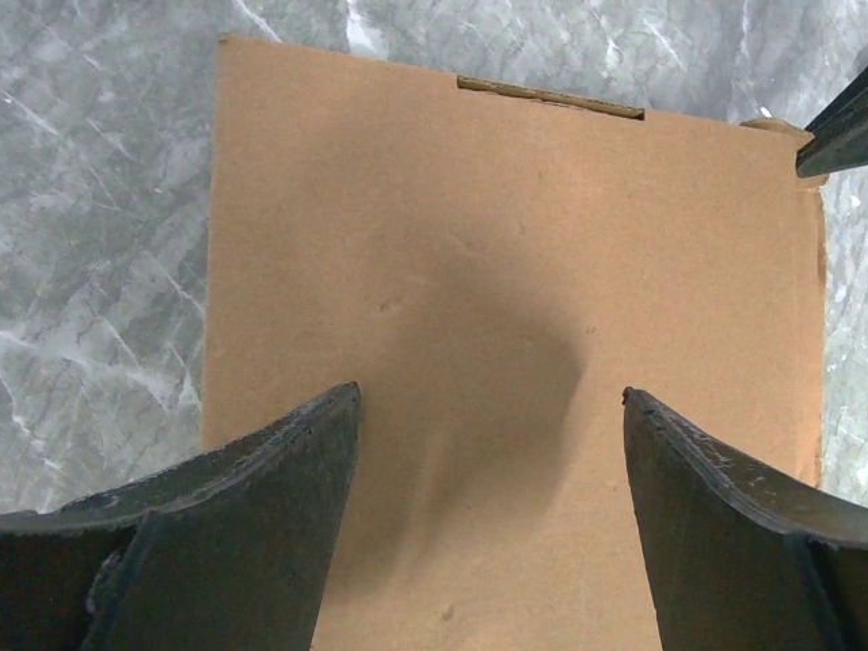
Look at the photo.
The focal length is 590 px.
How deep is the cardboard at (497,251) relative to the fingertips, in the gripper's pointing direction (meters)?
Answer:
Around 0.041 meters forward.
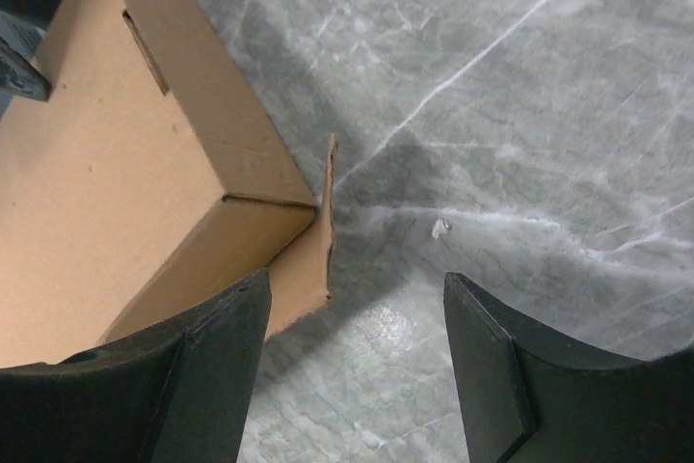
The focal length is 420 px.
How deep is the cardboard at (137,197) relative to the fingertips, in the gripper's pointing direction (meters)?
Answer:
Around 0.052 meters forward.
